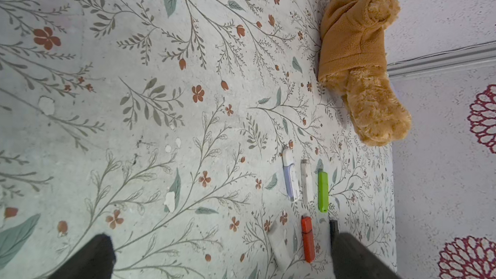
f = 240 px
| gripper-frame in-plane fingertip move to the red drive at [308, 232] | Right: 0.12 meters and down: 0.23 meters |
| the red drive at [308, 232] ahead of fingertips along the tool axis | 0.18 meters |
